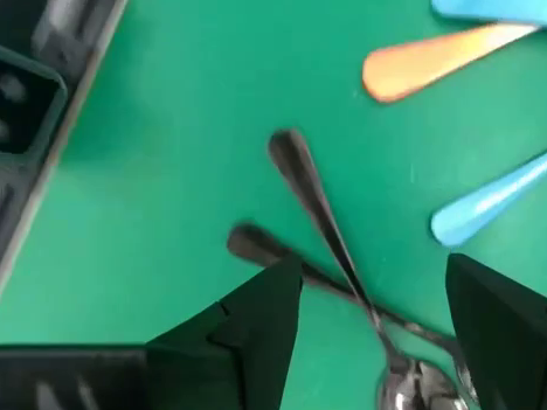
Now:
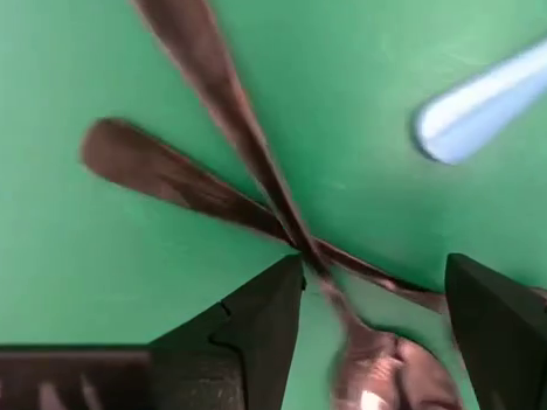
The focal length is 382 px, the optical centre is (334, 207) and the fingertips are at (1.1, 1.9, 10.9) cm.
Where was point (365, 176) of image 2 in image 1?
[399, 256]
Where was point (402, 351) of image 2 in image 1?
[420, 367]
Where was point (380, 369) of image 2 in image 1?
[407, 381]
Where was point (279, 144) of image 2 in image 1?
[349, 239]
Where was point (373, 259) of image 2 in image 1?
[408, 314]
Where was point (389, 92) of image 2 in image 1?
[415, 203]
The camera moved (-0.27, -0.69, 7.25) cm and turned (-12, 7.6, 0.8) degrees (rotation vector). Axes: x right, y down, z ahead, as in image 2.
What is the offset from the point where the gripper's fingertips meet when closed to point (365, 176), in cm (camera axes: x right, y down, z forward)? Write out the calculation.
Same point in image 1: (399, 256)
Lens distortion: small
With the camera's turn undone = (399, 256) rotated by (12, -7.6, -0.8) degrees = (347, 175)
Parallax in x = 347 - 365 = -18 px
Pixels from centre = 347 - 334 = 13 px
Depth = (focal length * move right - pixels from centre * move ahead) / parallax = (382 * (-0.27) - 13 * 7.25) / (-18) = (-103.14 - 94.25) / (-18) = -197.39 / (-18) = 11.0 cm
Right of the camera = (x - centre x) * depth / focal length = (365 - 334) * 11.0 / 382 = 0.9 cm
Down from the camera = (y - centre y) * depth / focal length = (176 - 207) * 11.0 / 382 = -0.9 cm
Offset = (right, down, depth) - fingertips = (0.9, -0.9, 11.0) - (1.1, 1.9, 10.9) = (-0.2, -2.8, 0.1) cm
Would closing now pinch that exact spot? no
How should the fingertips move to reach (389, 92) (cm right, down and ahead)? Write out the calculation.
Same point in image 1: (415, 203)
Lens distortion: small
With the camera's turn undone = (415, 203) rotated by (12, -7.6, -0.8) degrees = (364, 122)
Parallax in y = 122 - 92 = 30 px
Pixels from centre = 122 - 207 = -85 px
Depth = (focal length * move down - pixels from centre * move ahead) / parallax = (382 * (-0.69) - (-85) * 7.25) / 30 = (-263.58 - (-616.25)) / 30 = 352.67 / 30 = 11.8 cm
Right of the camera = (x - centre x) * depth / focal length = (389 - 334) * 11.8 / 382 = 1.7 cm
Down from the camera = (y - centre y) * depth / focal length = (92 - 207) * 11.8 / 382 = -3.6 cm
Offset = (right, down, depth) - fingertips = (1.7, -3.6, 11.8) - (1.1, 1.9, 10.9) = (0.6, -5.5, 0.9) cm
Would closing now pinch that exact spot? no
